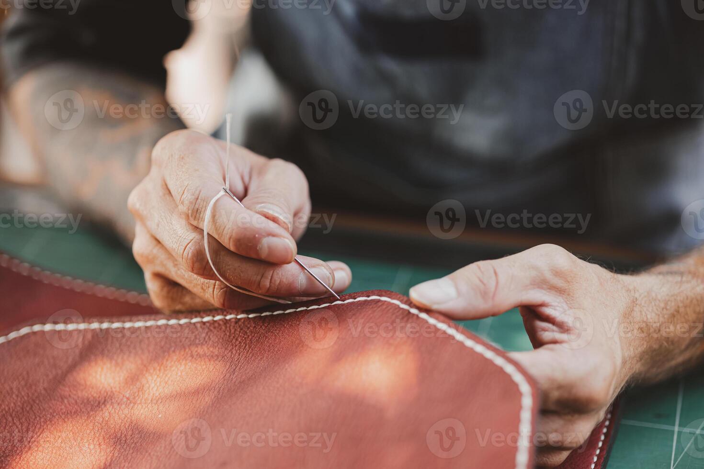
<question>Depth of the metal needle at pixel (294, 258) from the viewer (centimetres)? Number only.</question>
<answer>30.6</answer>
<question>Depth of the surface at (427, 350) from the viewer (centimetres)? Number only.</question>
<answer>26.8</answer>
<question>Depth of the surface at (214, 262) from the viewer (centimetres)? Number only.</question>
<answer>31.4</answer>
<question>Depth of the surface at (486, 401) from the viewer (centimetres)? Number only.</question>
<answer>25.4</answer>
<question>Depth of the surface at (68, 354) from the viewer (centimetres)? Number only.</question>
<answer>32.9</answer>
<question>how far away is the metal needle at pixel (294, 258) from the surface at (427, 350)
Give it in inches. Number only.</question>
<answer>2.6</answer>
